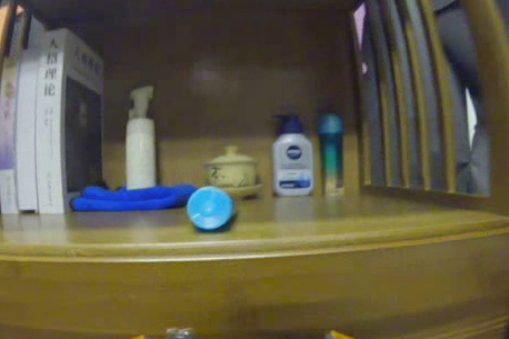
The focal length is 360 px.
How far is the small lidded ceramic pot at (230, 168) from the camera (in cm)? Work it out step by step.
Physical size ≈ 8.3 cm
Edges: (209, 160), (261, 184)
Size in the image = sqrt((261 - 209)^2 + (184 - 160)^2) = 57 px
Depth = focal length * physical size / size in the image = 360 * 8.3 / 57 = 52.4 cm
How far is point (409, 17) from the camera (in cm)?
34.9
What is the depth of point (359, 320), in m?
0.214
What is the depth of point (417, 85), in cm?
36.3
